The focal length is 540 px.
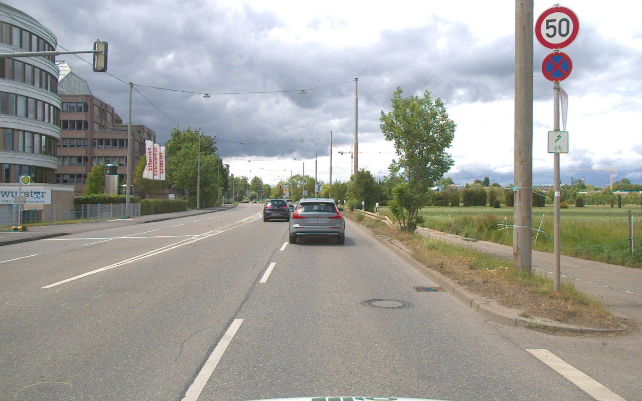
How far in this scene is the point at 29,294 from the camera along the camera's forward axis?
8599mm

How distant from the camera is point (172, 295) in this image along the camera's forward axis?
27.8 ft

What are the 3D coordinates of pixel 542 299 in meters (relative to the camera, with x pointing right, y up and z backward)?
(2.92, -1.31, -7.31)

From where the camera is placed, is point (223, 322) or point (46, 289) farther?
point (46, 289)

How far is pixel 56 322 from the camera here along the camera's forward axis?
21.7ft

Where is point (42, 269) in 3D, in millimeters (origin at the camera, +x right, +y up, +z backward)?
(-6475, -1568, -12318)

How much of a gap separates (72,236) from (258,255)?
14309 millimetres

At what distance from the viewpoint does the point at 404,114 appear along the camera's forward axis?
60.0ft

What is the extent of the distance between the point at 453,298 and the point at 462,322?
63.1 inches

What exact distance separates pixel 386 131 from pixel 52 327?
595 inches

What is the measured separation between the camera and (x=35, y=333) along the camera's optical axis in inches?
240

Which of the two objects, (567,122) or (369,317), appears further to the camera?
(567,122)

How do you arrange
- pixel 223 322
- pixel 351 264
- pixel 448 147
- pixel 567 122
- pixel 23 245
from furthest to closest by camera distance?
pixel 23 245 > pixel 448 147 > pixel 351 264 > pixel 567 122 > pixel 223 322

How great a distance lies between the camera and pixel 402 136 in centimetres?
1829

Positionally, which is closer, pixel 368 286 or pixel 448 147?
pixel 368 286

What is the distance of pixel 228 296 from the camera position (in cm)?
846

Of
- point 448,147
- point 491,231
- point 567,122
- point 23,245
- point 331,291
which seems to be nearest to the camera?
point 567,122

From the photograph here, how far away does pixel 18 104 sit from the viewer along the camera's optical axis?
184ft

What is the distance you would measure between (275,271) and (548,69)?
21.3ft

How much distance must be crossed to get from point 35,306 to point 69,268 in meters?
4.98

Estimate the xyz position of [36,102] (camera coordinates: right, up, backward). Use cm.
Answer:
(-3165, 991, -5893)

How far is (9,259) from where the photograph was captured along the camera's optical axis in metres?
14.8

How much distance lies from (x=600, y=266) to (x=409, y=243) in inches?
234
